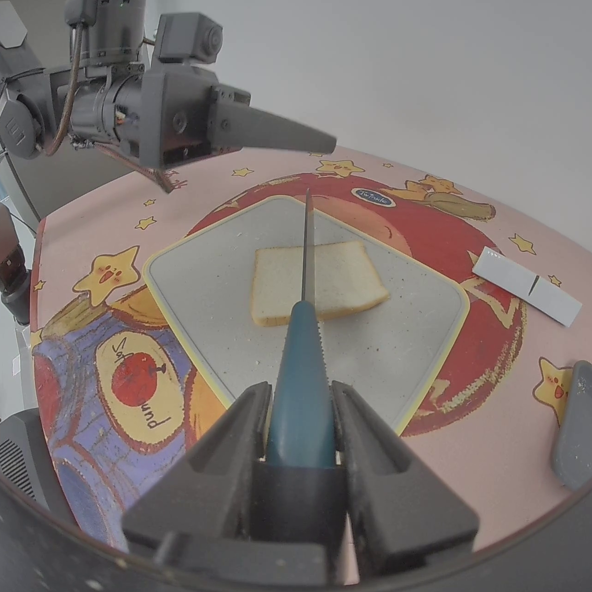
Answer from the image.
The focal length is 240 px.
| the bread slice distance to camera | 0.188m. |
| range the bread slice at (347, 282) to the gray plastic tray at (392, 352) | 0.063m. |
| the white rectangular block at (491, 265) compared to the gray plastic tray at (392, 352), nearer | The gray plastic tray. |
